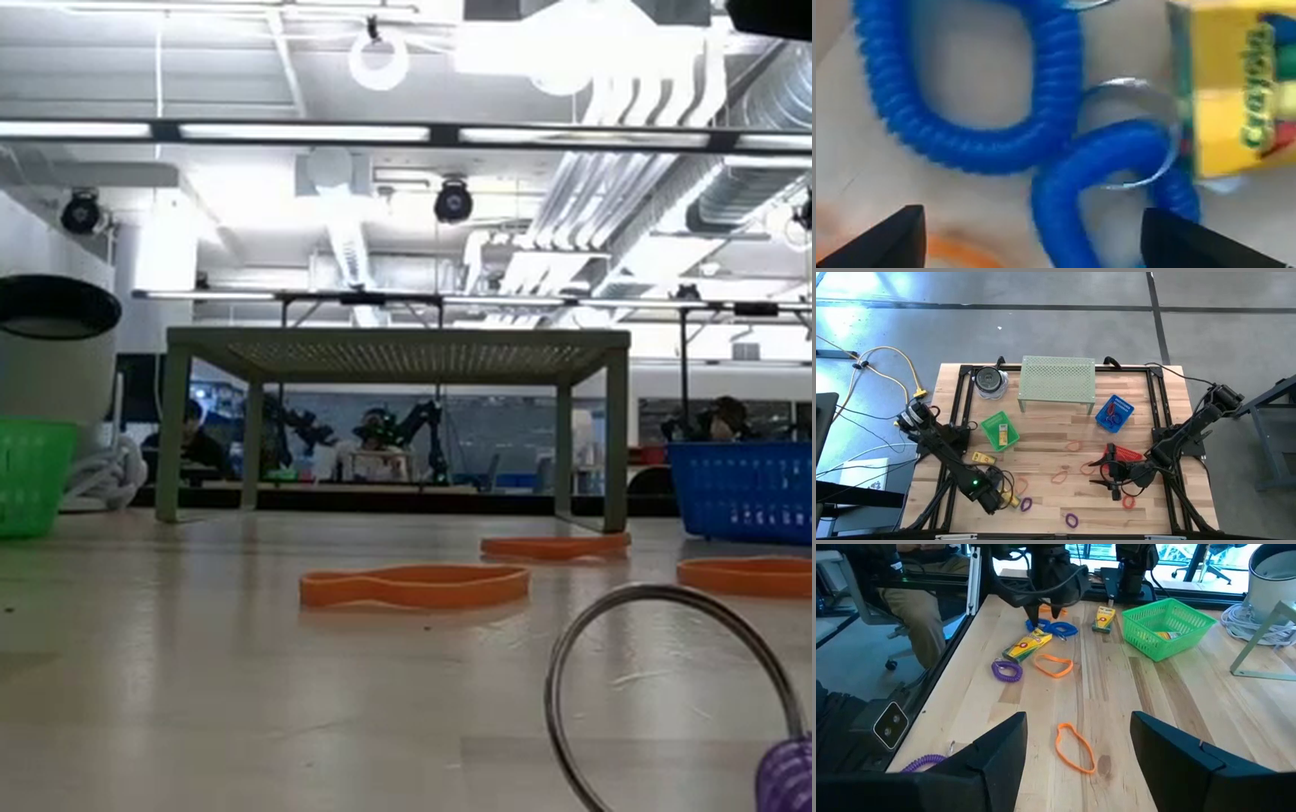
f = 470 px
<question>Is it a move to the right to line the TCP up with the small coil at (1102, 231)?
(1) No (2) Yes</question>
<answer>2</answer>
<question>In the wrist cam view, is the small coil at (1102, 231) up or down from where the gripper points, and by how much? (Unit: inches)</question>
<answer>0.3 inches down</answer>
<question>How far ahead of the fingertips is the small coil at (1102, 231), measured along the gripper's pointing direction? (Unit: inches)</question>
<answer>0.6 inches</answer>
